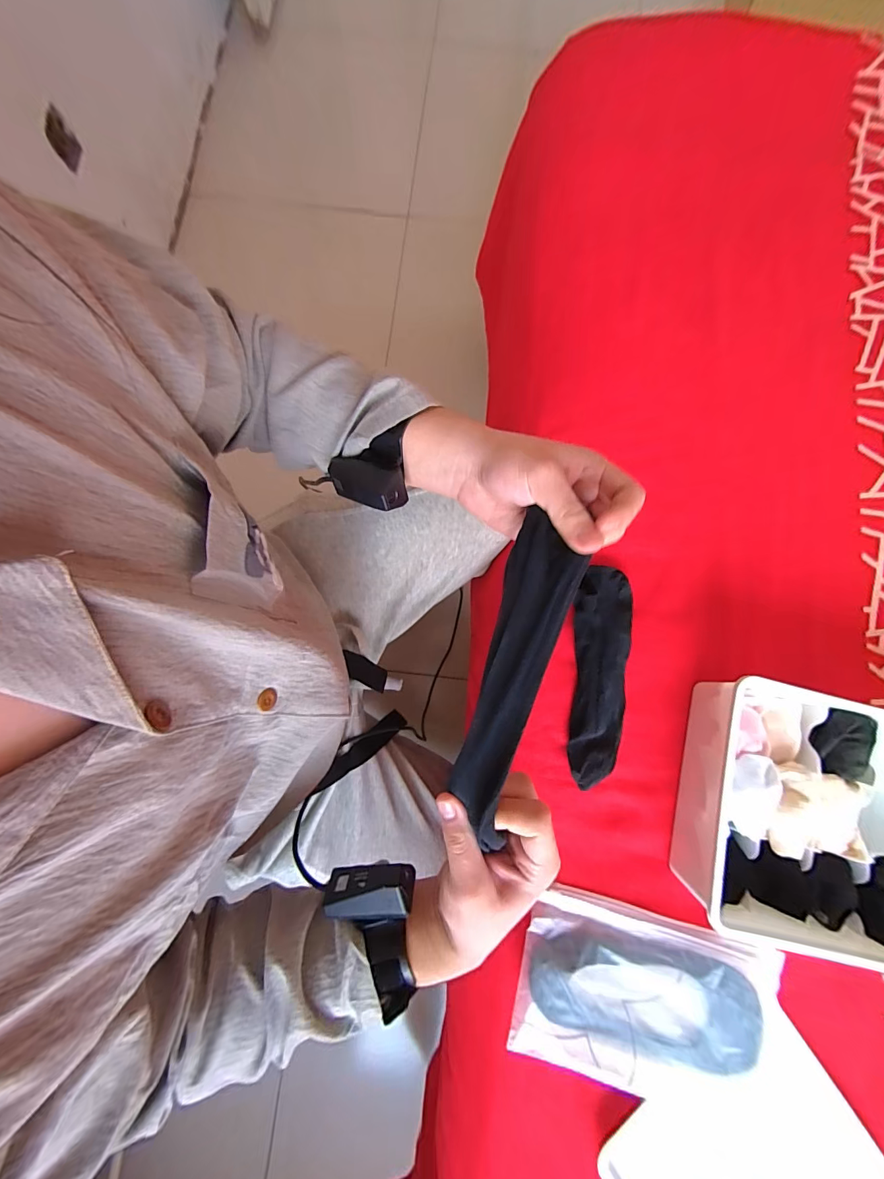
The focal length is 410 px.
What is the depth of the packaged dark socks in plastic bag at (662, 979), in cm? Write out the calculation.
Edges: (521, 967), (763, 1042)
True size ≈ 23.0 cm
Apparent size = √((763 − 521)² + (1042 − 967)²) = 253 px
Depth = focal length × true size ÷ apparent size = 410 × 23.0 ÷ 253 = 37.3 cm
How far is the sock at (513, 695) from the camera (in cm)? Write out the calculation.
Edges: (556, 533), (469, 822)
True size ≈ 20.8 cm
Apparent size = √((556 − 469)² + (822 − 533)²) = 302 px
Depth = focal length × true size ÷ apparent size = 410 × 20.8 ÷ 302 = 28.2 cm
